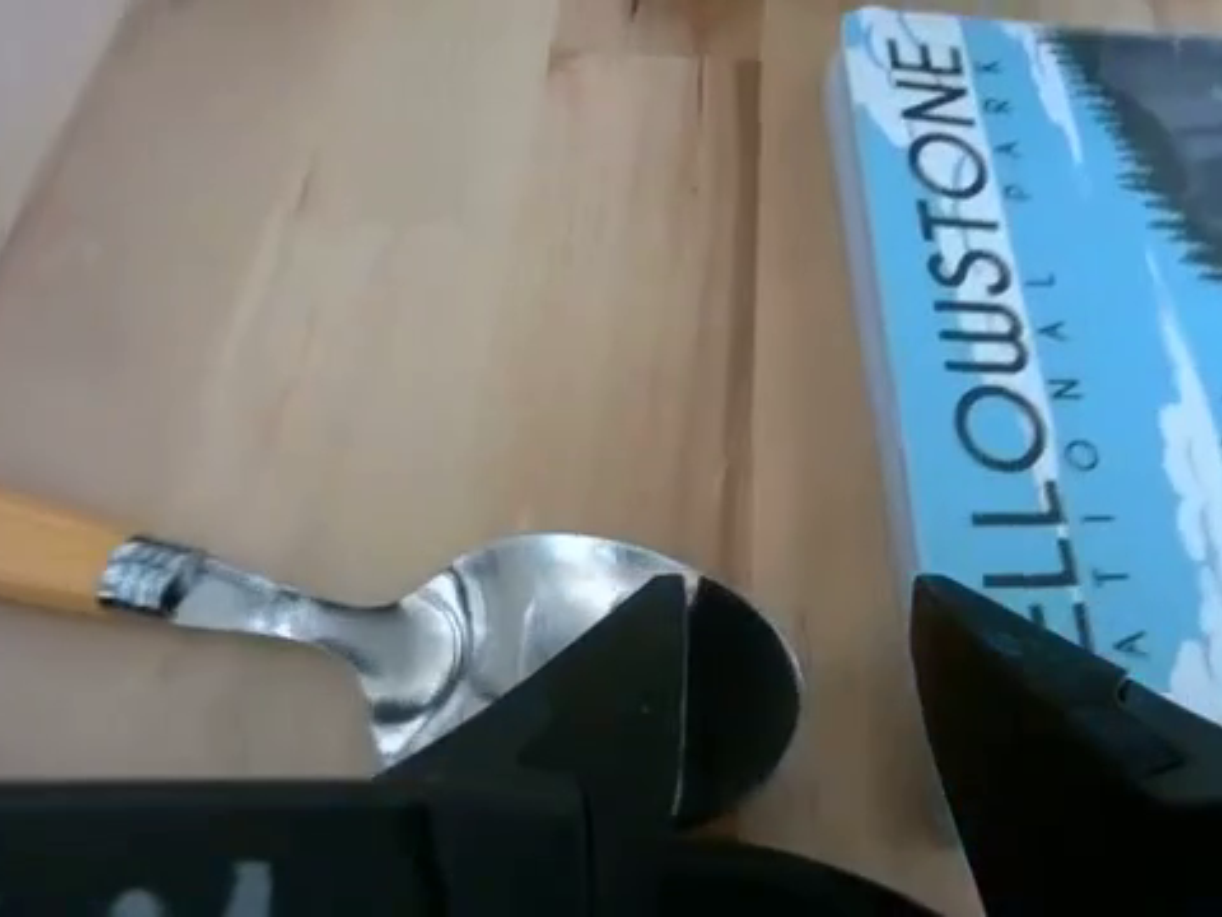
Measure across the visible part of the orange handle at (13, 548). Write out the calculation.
Real size ~ 1.6 cm
Edge pixels: (0, 596), (27, 498)
Size in the image = sqrt((27 - 0)**2 + (596 - 498)**2) = 102 px
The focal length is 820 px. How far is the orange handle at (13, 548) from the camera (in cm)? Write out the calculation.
Depth = focal length * real size / size in the image = 820 * 1.6 / 102 = 12.9 cm
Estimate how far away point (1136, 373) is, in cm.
13.8
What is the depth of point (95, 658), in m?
0.118
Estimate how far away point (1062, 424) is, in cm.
13.2
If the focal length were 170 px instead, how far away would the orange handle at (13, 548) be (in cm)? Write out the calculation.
Depth = focal length * real size / size in the image = 170 * 1.6 / 102 = 2.7 cm
